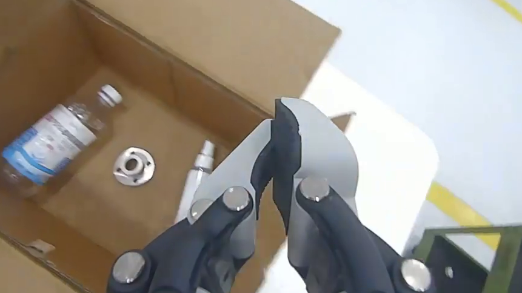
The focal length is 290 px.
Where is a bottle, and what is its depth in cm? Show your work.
Pixel: (48, 146)
Edge pixels: (42, 118), (76, 156)
Apparent span = √((76 - 42)² + (156 - 118)²) = 51 px
Actual span ≈ 6.4 cm
Depth = focal length × actual span / apparent span = 290 × 6.4 / 51 = 36.4 cm
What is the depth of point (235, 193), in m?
0.087
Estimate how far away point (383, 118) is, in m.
0.552
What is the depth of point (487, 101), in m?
1.523
